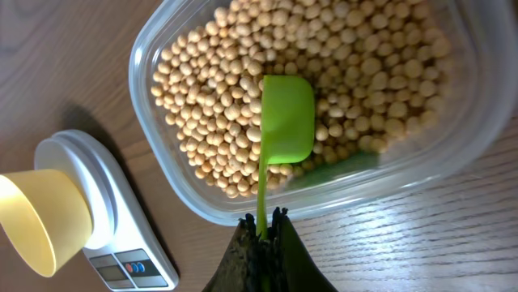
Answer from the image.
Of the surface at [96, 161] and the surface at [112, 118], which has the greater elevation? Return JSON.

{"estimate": "surface at [96, 161]"}

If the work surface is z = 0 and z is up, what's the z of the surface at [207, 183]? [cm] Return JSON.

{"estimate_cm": 6}

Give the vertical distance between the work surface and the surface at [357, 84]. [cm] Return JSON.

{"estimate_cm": 5}

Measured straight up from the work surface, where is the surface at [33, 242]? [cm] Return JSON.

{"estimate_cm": 7}

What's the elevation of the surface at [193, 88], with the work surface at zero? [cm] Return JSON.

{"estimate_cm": 6}

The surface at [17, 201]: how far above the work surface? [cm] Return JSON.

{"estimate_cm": 7}

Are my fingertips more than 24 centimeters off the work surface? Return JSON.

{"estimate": false}

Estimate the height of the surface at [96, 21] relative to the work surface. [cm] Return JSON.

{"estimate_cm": 0}

